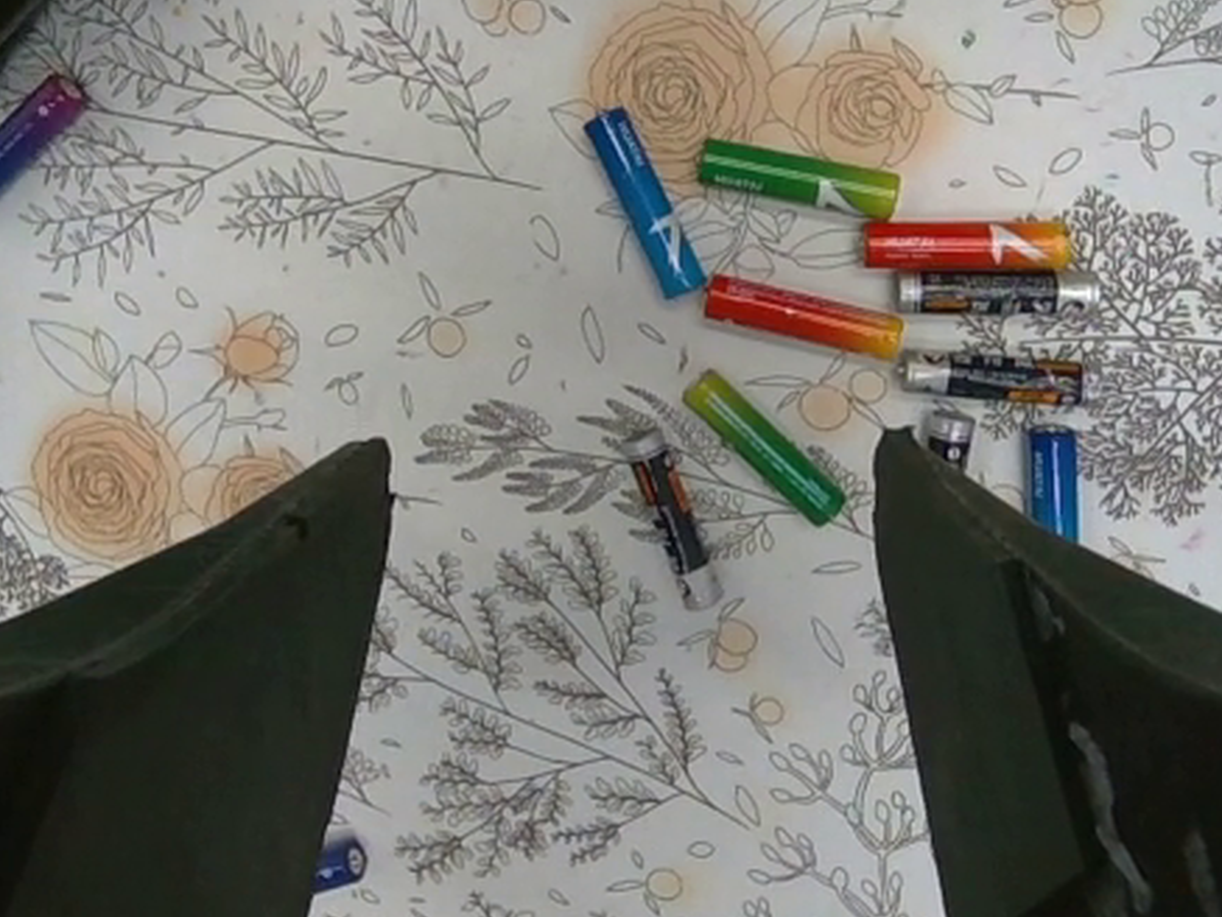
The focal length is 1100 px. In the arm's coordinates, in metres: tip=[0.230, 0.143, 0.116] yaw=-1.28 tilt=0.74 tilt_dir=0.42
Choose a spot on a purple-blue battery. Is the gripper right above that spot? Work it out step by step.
Purple-blue battery: pixel (54, 104)
Spot straight below the gripper: (692, 347)
Gap right in the picture ≈ -0.147 m
Gap up in the picture ≈ 0.056 m
Picture right, in the arm's axes = (cos(yaw), sin(yaw)) = (cos(-1.28), sin(-1.28)) = (0.287, -0.958)
Picture up, in the arm's axes = (-sin(yaw), cos(yaw)) = (0.958, 0.287)
Move = gap right × picture right + gap up × picture up = -0.147 × (0.287, -0.958) + 0.056 × (0.958, 0.287) = (0.011, 0.157) m
Goal = tip + move = (0.230, 0.143) + (0.011, 0.157) = (0.241, 0.300) m
Distance to move = √(0.011² + 0.157²) = 0.157 m
Lined up (within 0.02 m)? 0.157 ≥ 0.02, so no
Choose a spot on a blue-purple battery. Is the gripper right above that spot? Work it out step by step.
Blue-purple battery: pixel (1052, 501)
Spot straight below the gripper: (692, 347)
Gap right in the picture ≈ 0.080 m
Gap up in the picture ≈ -0.031 m
Picture right, in the arm's axes = (cos(yaw), sin(yaw)) = (cos(-1.28), sin(-1.28)) = (0.287, -0.958)
Picture up, in the arm's axes = (-sin(yaw), cos(yaw)) = (0.958, 0.287)
Move = gap right × picture right + gap up × picture up = 0.080 × (0.287, -0.958) + (-0.031) × (0.958, 0.287) = (-0.007, -0.086) m
Goal = tip + move = (0.230, 0.143) + (-0.007, -0.086) = (0.223, 0.057) m
Distance to move = √((-0.007)² + (-0.086)²) = 0.086 m
Lined up (within 0.02 m)? 0.086 ≥ 0.02, so no
